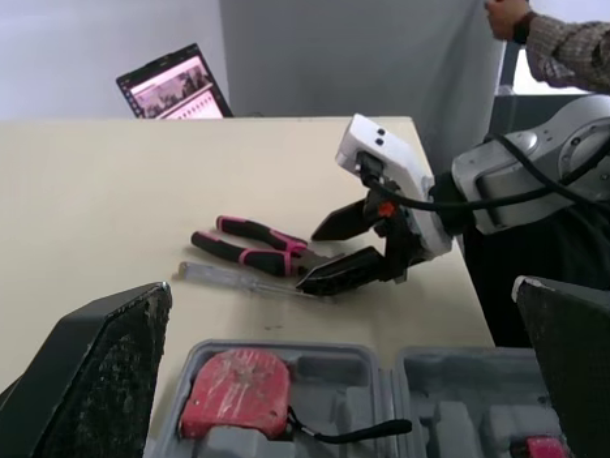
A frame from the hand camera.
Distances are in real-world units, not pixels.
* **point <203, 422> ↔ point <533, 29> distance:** 95.1 cm
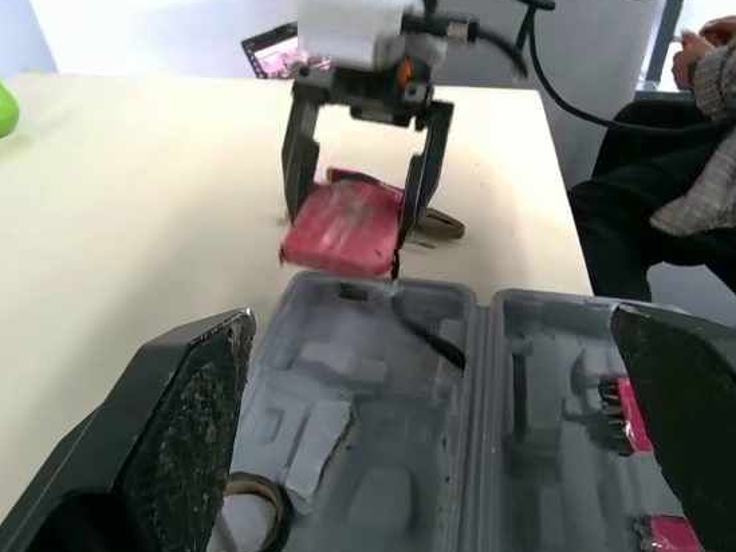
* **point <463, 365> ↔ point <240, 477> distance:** 12.6 cm
